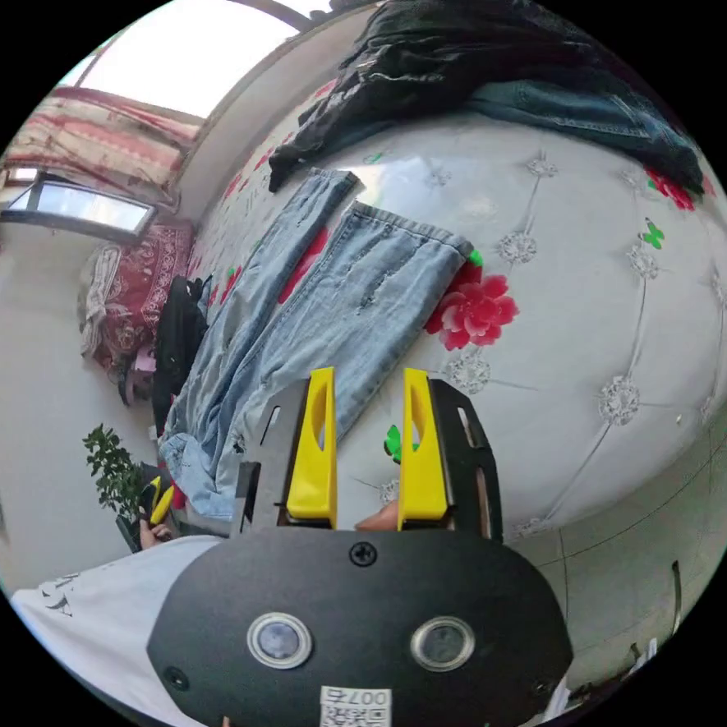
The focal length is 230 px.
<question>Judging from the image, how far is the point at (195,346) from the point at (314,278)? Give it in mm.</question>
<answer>Approximately 525 mm.</answer>
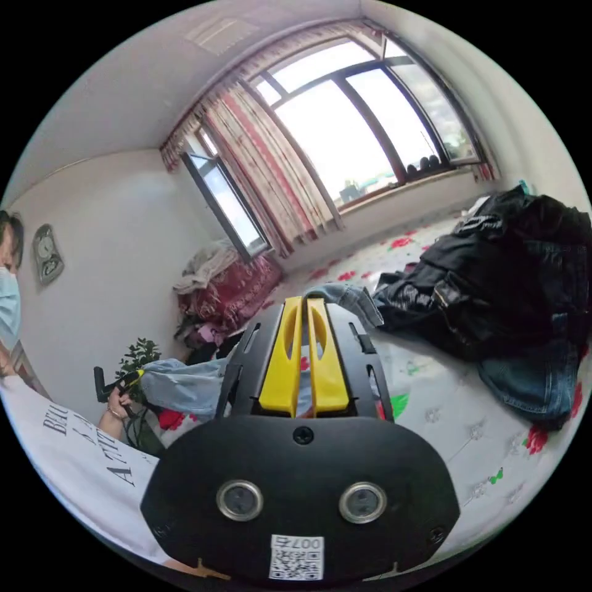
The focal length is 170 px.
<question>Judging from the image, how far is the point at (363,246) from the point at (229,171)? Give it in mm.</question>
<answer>Approximately 1535 mm.</answer>
